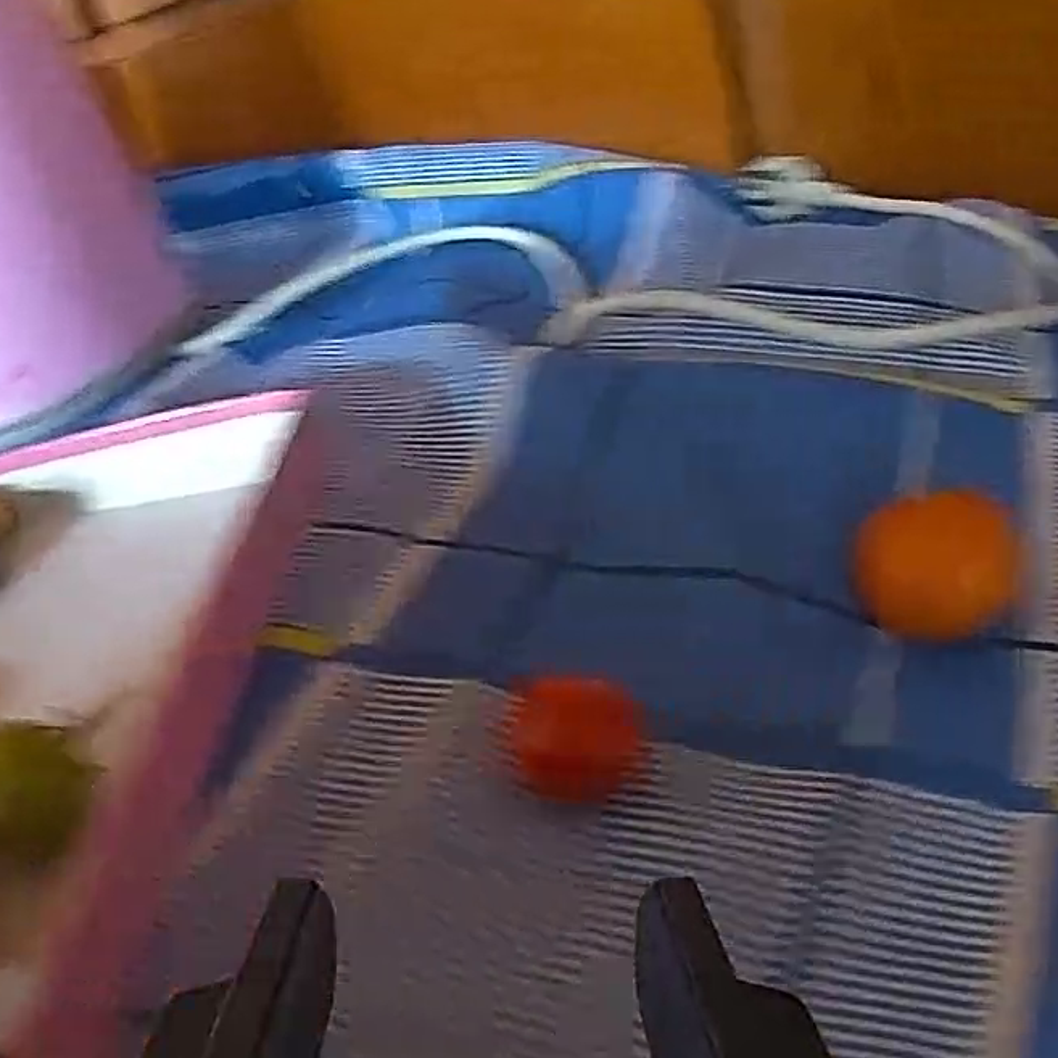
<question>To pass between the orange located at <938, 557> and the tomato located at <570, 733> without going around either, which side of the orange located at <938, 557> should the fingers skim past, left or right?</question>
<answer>Left.</answer>
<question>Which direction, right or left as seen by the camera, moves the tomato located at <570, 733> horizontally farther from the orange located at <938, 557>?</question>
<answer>Left.</answer>
